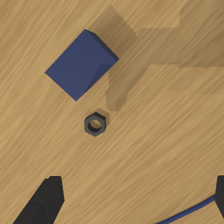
which direction should the robot hand go, and how much, to face the nut straight on
I need it in cm.
The offset is 4.5 cm left and 0.7 cm up.

Does the TCP fall short of the block after 3 cm along its heading?
Yes.

I need the approach-axis distance from the fingertips to the nut. I need it in cm.
Looks like 7.6 cm.

